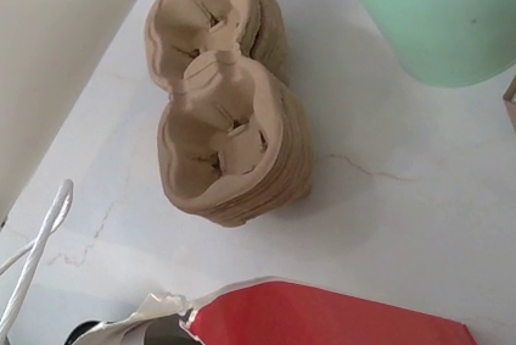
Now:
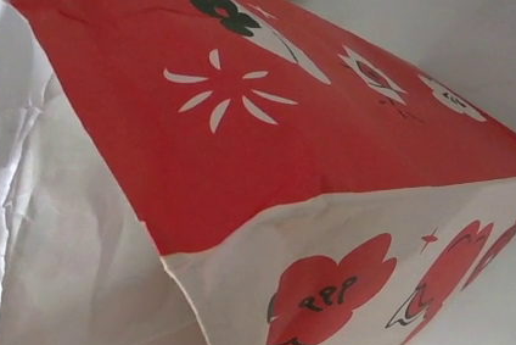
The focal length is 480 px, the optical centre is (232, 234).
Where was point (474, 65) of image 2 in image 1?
[473, 297]
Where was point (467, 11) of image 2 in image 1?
[476, 247]
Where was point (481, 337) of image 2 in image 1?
out of view
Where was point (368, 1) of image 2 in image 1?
[392, 210]
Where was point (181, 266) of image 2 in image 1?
moved
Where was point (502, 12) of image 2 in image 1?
[506, 259]
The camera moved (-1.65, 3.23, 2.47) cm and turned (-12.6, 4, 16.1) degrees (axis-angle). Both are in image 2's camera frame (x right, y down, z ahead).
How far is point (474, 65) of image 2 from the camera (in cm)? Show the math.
In image 1: (473, 297)
Lens distortion: small
Corrected for the turn = (473, 297) rotated by (12.6, -4, -16.1) degrees = (428, 129)
Disparity in y = 129 - 65 = 64 px
Pixels from centre = 129 - 234 = -105 px
Depth = (focal length * move down - pixels from centre * move ahead) / disparity = (480 * 3.23 - (-105) * 2.47) / 64 = (1550.4 - (-259.35)) / 64 = 1809.75 / 64 = 28.3 cm
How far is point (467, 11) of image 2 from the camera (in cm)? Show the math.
In image 1: (476, 247)
Lens distortion: small
Corrected for the turn = (476, 247) rotated by (12.6, -4, -16.1) degrees = (422, 79)
Disparity in y = 79 - 11 = 68 px
Pixels from centre = 79 - 234 = -155 px
Depth = (focal length * move down - pixels from centre * move ahead) / disparity = (480 * 3.23 - (-155) * 2.47) / 68 = (1550.4 - (-382.85)) / 68 = 1933.25 / 68 = 28.4 cm
